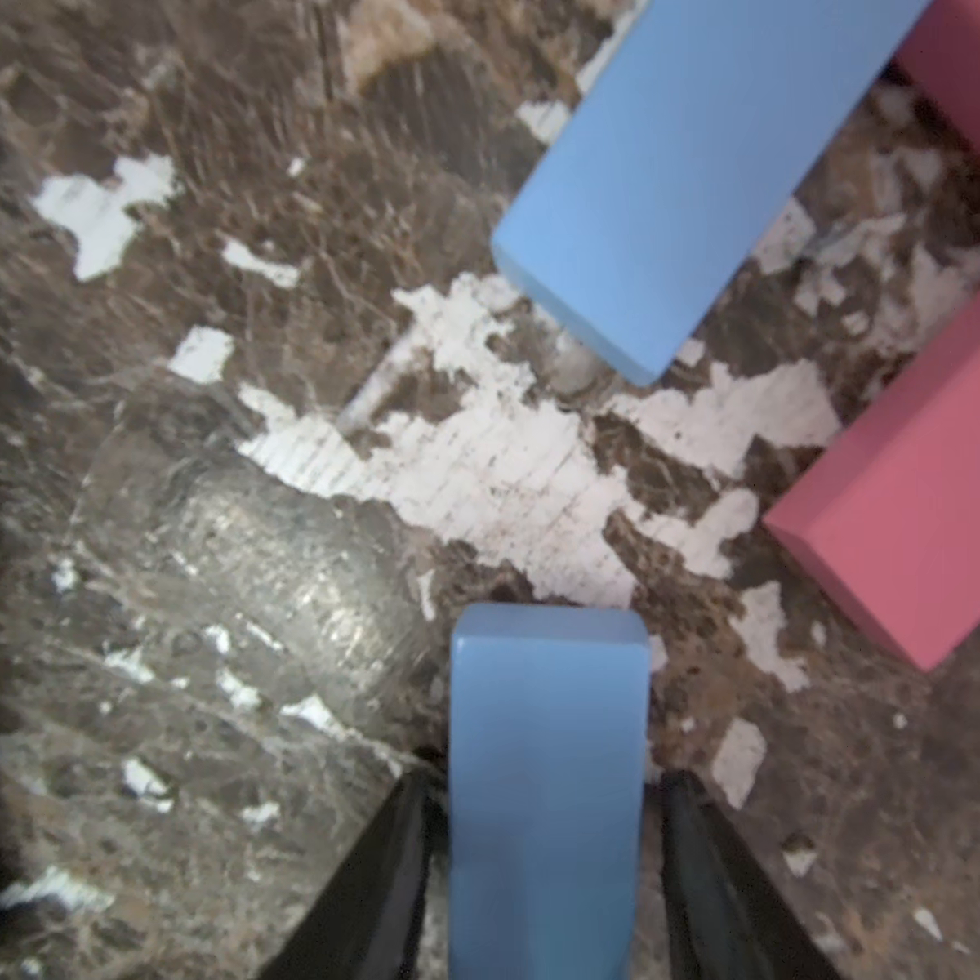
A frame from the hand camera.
Q: How far are you from the light-blue block @ (548,696)? Measure from the fingertips. Reply in plain English.
A: Around 2.8 centimetres to the light-blue block @ (548,696).
